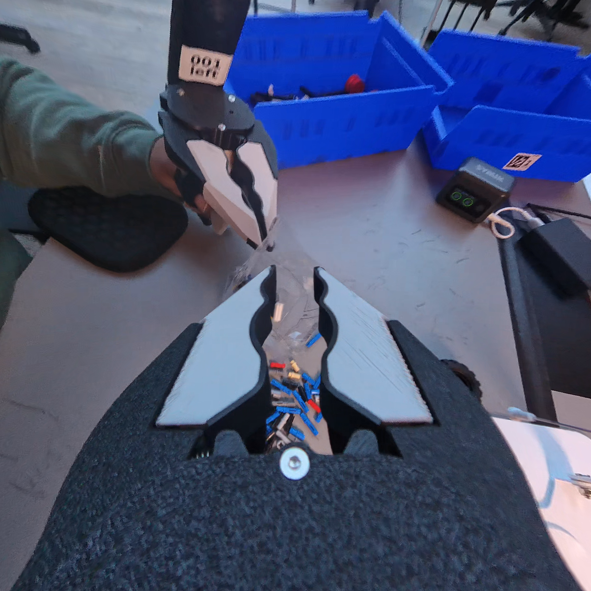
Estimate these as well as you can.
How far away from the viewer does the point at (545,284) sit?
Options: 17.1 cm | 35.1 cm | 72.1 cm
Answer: 35.1 cm
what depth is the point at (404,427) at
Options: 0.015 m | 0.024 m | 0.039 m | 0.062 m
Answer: 0.062 m
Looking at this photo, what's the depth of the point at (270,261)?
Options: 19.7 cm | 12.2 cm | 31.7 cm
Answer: 19.7 cm
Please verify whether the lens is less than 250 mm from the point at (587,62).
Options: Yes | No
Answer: No
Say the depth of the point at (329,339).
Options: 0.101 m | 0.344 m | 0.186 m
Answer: 0.101 m
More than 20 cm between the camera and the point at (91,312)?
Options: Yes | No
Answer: Yes
